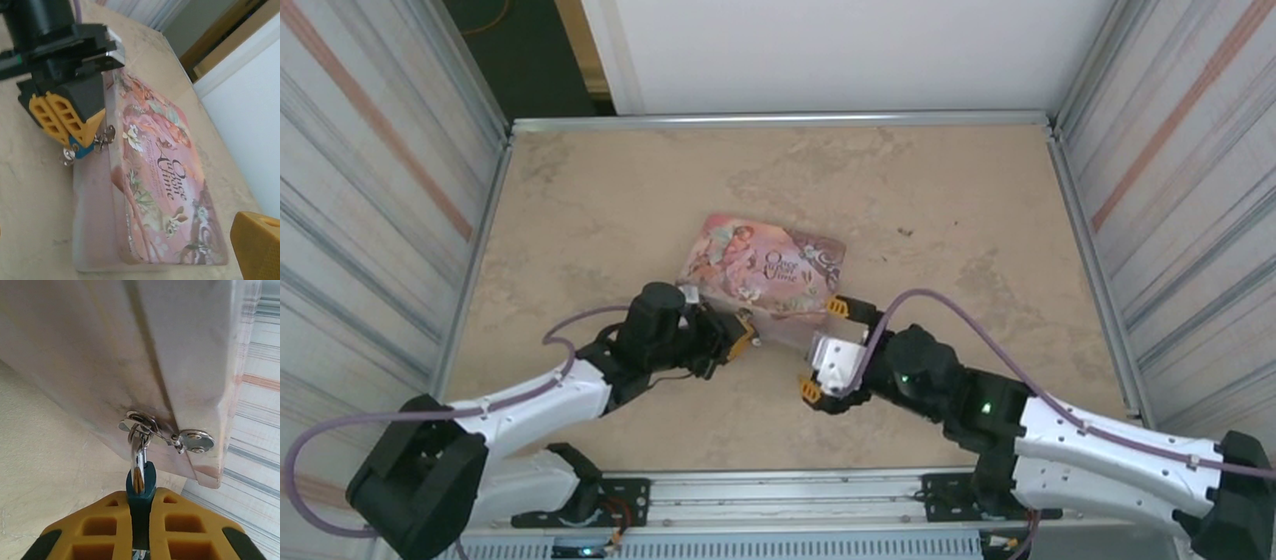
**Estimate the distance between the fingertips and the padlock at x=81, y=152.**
13.3 cm

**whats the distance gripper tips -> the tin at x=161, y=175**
18.0 cm

